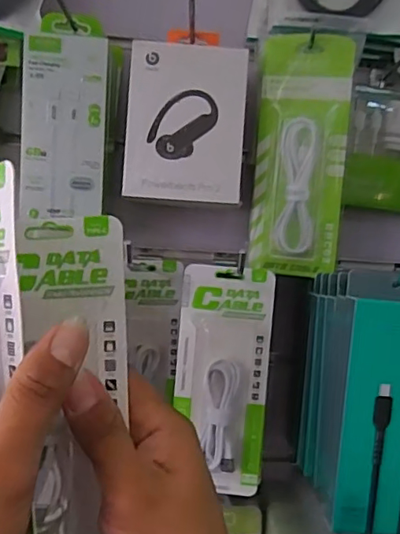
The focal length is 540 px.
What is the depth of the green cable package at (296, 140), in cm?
47.1
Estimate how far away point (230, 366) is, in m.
0.47
